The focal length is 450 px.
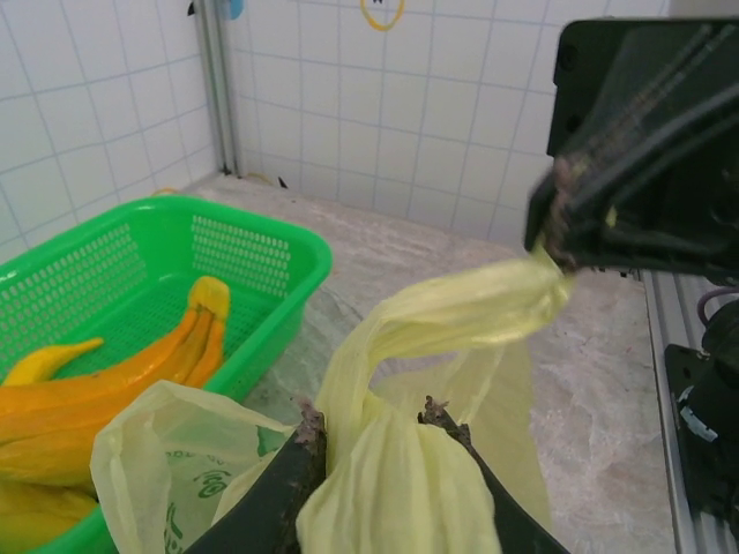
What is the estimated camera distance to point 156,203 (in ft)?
1.706

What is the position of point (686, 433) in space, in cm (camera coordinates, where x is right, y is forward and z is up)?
(29.4, 41.3, -14.2)

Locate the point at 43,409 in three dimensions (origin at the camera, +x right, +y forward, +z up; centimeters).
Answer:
(-23.3, 32.1, -9.3)

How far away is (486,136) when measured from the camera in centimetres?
67.6

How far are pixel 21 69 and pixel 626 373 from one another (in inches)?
29.70

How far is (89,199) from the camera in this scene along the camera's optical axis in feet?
2.082

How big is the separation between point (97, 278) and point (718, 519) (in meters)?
0.614

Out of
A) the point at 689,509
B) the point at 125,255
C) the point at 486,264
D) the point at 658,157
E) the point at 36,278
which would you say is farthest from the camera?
the point at 486,264

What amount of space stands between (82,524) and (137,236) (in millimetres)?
349

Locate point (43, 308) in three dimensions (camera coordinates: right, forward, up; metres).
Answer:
(-0.314, 0.433, -0.029)

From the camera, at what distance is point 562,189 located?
92mm

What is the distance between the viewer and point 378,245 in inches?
25.71

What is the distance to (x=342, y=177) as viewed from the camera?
0.809 metres

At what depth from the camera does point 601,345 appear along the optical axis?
512 millimetres

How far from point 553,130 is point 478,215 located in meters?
0.592

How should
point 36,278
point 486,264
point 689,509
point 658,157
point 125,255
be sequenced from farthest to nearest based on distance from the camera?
point 486,264 > point 125,255 > point 36,278 > point 689,509 > point 658,157

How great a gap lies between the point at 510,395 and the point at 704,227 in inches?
13.49

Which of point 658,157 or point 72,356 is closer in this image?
point 658,157

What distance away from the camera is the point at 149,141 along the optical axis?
70.5 cm

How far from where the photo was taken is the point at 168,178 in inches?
29.98

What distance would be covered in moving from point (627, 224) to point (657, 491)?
347 millimetres

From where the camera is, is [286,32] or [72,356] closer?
[72,356]

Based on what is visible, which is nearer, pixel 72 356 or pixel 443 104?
pixel 72 356
